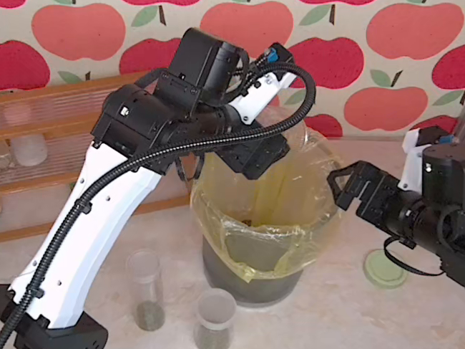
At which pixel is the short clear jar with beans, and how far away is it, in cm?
(215, 322), 82.7 cm
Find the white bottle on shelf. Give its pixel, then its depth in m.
(28, 147), 0.967 m
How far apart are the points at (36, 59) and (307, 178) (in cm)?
62.2
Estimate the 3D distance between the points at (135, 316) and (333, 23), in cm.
69.1
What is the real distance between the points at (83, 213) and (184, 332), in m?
0.50
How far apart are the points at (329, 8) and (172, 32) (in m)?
0.31
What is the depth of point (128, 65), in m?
1.12
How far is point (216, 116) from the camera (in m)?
0.58
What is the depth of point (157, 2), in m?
1.02
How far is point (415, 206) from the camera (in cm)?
61.7
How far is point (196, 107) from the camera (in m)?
0.52
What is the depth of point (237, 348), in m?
0.92
